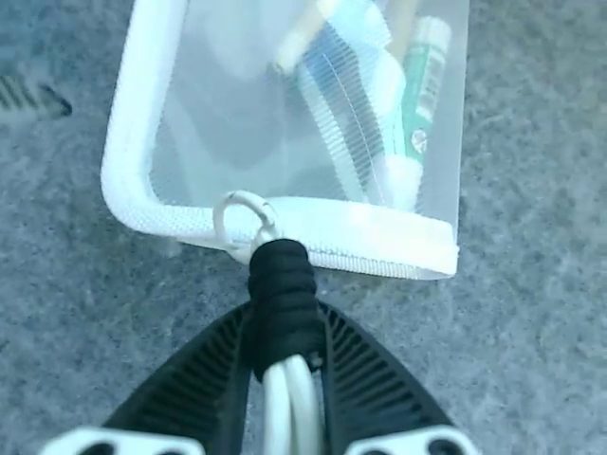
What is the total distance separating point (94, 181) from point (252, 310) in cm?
10.4

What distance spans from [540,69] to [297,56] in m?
0.11

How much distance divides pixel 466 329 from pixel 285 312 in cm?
9.9

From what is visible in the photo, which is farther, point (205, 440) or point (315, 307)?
point (315, 307)

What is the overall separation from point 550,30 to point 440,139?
0.08 m

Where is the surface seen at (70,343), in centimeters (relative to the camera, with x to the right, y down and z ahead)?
(-9.2, 4.3, 16.1)

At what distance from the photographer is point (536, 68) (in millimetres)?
198

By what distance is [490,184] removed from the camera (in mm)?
186

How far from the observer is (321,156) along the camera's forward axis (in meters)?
0.17

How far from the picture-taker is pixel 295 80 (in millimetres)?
181

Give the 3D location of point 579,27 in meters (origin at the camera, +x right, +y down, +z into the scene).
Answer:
(0.126, -0.096, 0.204)

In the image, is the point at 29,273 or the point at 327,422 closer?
the point at 327,422

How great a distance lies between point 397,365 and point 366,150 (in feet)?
0.31

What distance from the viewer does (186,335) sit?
0.541 ft

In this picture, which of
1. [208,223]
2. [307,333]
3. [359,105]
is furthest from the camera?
[359,105]

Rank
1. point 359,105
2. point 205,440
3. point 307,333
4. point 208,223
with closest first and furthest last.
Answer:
point 205,440
point 307,333
point 208,223
point 359,105

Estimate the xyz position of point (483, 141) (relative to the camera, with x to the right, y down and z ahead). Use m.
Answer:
(0.074, -0.038, 0.189)

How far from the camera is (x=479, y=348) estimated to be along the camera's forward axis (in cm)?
17.2

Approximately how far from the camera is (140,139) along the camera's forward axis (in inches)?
6.15

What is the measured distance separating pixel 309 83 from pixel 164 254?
0.09 meters

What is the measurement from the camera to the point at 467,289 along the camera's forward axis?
17.7cm

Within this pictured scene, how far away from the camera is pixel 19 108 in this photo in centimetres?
17.6

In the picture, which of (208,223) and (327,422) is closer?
(327,422)
